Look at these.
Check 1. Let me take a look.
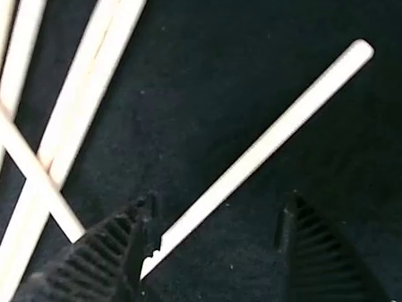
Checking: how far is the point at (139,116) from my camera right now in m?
About 0.128 meters.
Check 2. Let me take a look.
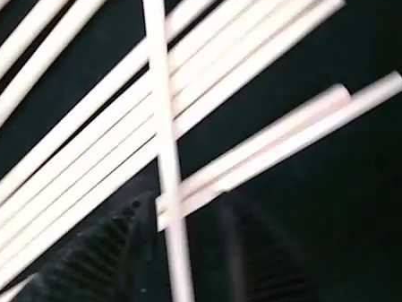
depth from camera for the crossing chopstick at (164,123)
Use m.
The crossing chopstick at (164,123) sits about 0.136 meters away.
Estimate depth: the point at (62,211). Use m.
It's about 0.148 meters away.
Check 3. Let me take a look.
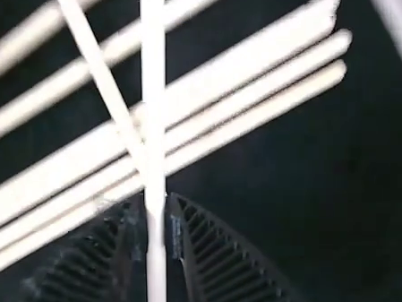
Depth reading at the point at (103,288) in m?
Its depth is about 0.092 meters.
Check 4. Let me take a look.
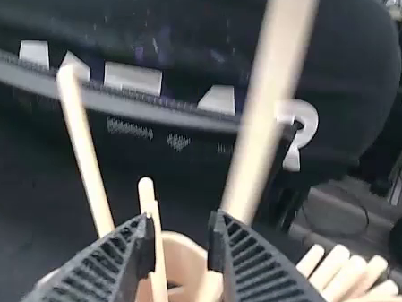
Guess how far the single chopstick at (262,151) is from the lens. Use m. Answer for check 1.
It's 0.131 meters away.
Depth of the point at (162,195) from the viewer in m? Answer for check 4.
I'd say 0.410 meters.
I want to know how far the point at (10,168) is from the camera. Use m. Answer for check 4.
Close to 0.401 meters.
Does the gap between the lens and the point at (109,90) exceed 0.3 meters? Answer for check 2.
nope
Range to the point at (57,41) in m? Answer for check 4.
I'd say 0.394 meters.
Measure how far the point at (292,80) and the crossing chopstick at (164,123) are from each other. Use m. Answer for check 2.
Approximately 0.044 meters.
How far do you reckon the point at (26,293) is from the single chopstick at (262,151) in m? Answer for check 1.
Roughly 0.079 meters in a straight line.
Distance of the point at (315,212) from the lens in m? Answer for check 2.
Looks like 0.152 meters.
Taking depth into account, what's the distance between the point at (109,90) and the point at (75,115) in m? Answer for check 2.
approx 0.015 meters
